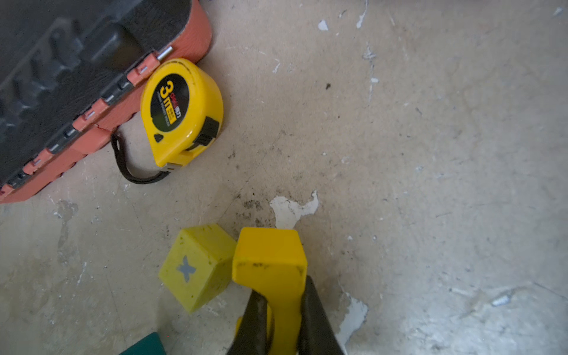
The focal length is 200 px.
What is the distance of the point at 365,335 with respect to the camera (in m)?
0.101

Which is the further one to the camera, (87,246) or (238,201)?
(87,246)

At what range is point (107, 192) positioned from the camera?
6.88 inches

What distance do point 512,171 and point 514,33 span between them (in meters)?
0.061

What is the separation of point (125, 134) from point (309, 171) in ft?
0.543

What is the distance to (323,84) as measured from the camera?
4.77 inches

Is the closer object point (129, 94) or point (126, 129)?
point (129, 94)

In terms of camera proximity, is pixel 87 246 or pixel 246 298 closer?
pixel 246 298

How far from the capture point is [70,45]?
11.2 centimetres

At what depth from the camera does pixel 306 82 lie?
0.125 m

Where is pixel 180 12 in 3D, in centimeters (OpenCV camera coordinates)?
(-6.1, -9.0, 11.8)

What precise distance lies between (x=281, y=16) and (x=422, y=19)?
8.4 cm

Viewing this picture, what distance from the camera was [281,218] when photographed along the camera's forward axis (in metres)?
0.121

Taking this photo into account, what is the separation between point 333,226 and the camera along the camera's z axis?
0.364 ft

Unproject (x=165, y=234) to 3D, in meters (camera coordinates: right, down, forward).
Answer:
(-0.087, 0.041, 0.148)

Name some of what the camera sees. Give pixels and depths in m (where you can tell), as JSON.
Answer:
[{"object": "yellow cube", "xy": [196, 267], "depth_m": 0.102}, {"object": "yellow block", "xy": [268, 249]}, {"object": "tape measure", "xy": [180, 110], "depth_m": 0.121}]

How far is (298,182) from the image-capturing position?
120 millimetres

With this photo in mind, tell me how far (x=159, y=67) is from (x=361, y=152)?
137 millimetres
